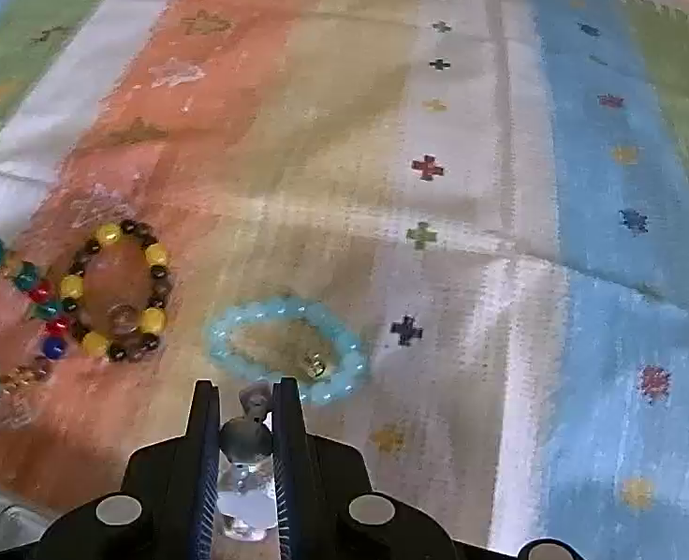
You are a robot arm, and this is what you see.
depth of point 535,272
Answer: 12.0 inches
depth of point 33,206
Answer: 12.6 inches
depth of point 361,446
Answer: 10.1 inches
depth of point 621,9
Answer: 19.8 inches
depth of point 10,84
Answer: 15.1 inches
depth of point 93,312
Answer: 11.3 inches
